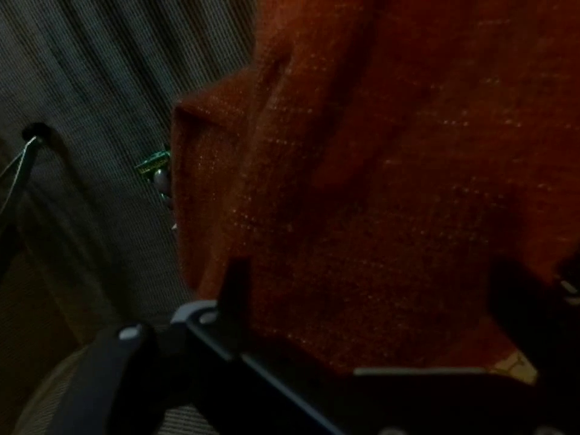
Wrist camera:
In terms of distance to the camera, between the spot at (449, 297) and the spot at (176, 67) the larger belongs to the spot at (176, 67).
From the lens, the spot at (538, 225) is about 21 cm away.
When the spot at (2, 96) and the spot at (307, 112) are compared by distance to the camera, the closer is the spot at (307, 112).
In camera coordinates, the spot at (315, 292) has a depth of 24 cm.
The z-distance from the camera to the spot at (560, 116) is 19 cm.
